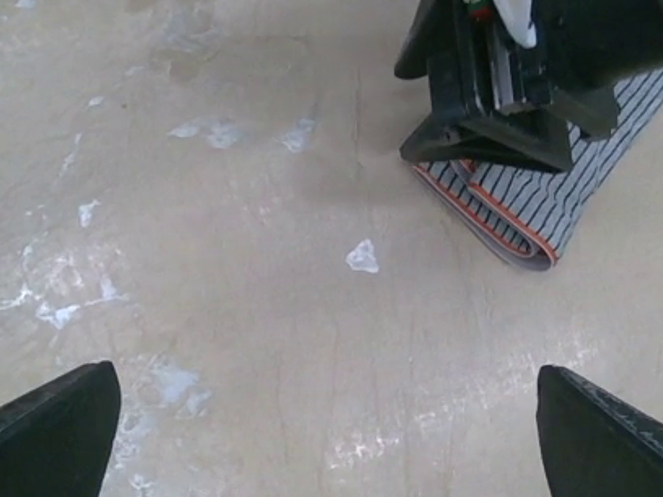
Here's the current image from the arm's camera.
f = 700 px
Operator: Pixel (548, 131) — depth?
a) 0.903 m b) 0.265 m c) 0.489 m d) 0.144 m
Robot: b
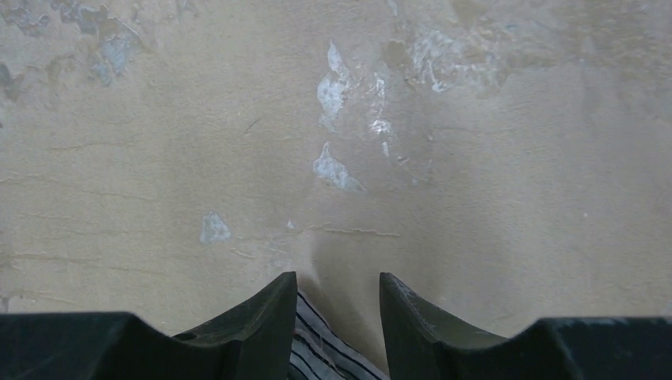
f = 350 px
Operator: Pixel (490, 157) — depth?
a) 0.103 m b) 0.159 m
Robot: b
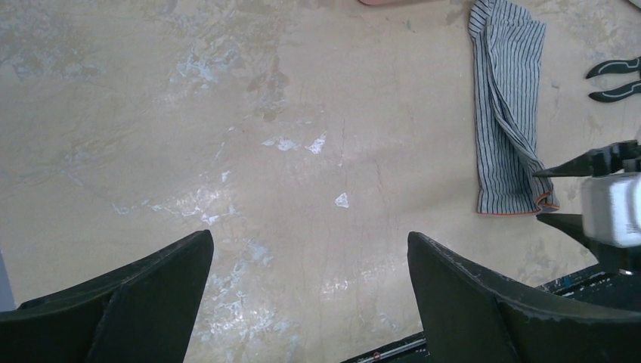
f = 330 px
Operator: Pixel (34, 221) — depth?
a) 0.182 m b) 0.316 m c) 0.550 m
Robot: b
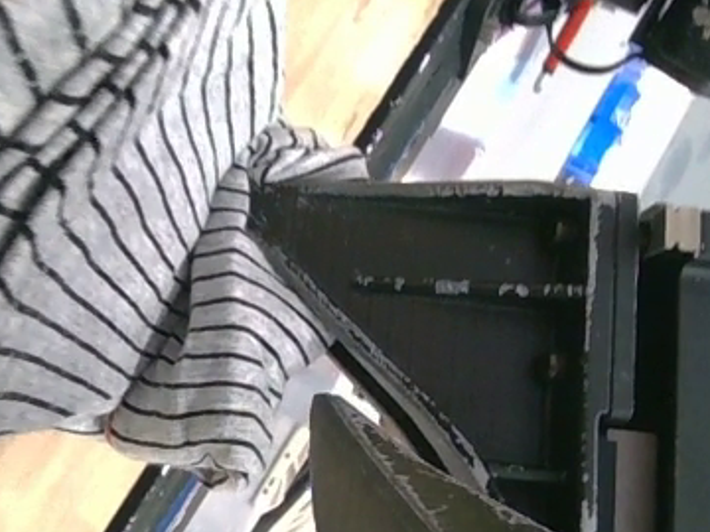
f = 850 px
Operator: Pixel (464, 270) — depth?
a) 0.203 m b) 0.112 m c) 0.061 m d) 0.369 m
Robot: a
